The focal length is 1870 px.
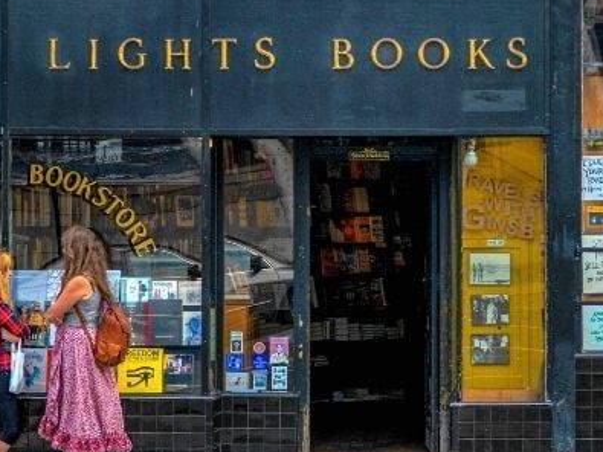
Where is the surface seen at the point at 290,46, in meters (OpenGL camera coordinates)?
(-0.08, 1.29, -13.49)

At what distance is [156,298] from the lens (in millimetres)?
13608

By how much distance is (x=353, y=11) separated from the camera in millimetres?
13491

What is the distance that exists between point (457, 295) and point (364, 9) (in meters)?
2.17

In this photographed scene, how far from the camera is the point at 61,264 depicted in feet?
44.8

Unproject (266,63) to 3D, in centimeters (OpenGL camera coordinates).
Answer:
(-25, 117, -1347)

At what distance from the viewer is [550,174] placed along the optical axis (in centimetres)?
1347

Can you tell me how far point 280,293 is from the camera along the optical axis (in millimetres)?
13753

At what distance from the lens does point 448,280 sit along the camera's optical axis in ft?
45.0

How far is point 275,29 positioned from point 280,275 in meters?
1.79

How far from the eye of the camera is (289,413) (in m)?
13.7

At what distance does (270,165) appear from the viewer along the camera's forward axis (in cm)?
1374

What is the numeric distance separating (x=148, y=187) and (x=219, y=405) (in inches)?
65.6

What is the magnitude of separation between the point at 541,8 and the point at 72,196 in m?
3.64

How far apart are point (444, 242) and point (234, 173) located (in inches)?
63.7

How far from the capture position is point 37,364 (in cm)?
1363

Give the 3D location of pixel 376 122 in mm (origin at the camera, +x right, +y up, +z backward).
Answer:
(538, 742, -13499)

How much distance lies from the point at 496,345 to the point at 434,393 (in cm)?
65
